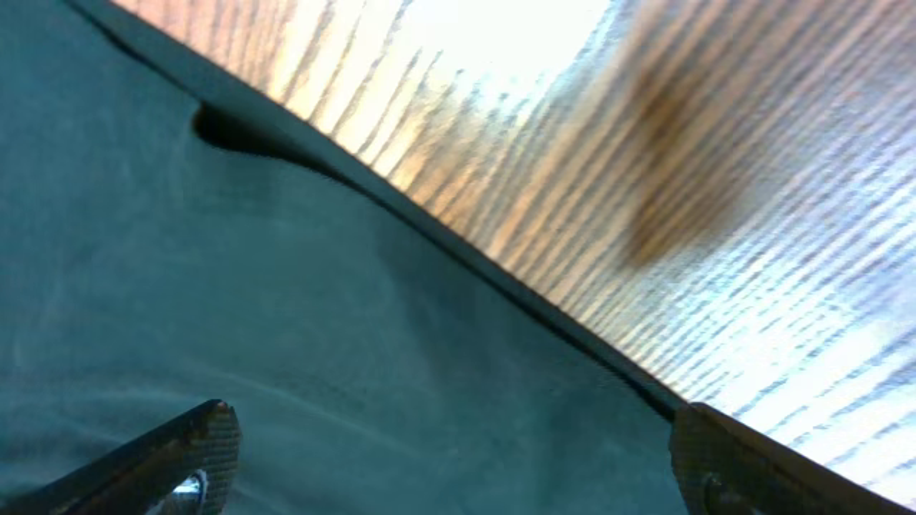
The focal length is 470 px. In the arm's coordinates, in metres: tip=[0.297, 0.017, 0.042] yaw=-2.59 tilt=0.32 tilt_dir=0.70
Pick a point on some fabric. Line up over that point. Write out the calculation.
Fabric: at (215, 278)
Spot straight below the gripper: (510, 296)
Offset right in the picture: about -0.115 m
Offset up in the picture: about -0.016 m (measured in the arm's xy plane; from this camera angle, the point appears above the landing spot)
Picture right, in the arm's axes = (cos(yaw), sin(yaw)) = (cos(-2.59), sin(-2.59)) = (-0.852, -0.524)
Picture up, in the arm's axes = (-sin(yaw), cos(yaw)) = (0.524, -0.852)
Move = offset right * picture right + offset up * picture up = -0.115 * (-0.852, -0.524) + (-0.016) * (0.524, -0.852) = (0.090, 0.074) m
Goal = tip + move = (0.297, 0.017) + (0.090, 0.074) = (0.387, 0.091) m
Length of the move = sqrt(0.090^2 + 0.074^2) = 0.117 m
Lined up before the move (within 0.02 m)? 0.117 >= 0.02, so no
